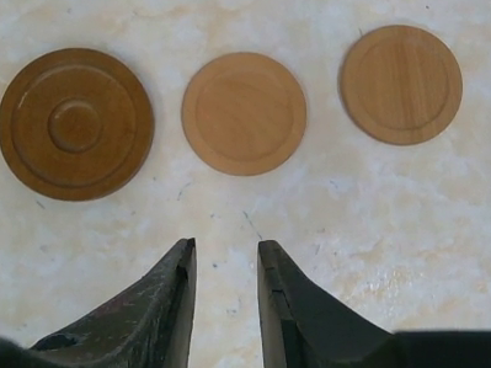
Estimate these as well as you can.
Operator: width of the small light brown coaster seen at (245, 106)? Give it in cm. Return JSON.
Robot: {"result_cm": 8.8}
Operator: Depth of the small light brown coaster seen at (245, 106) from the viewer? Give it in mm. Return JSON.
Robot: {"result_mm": 347}
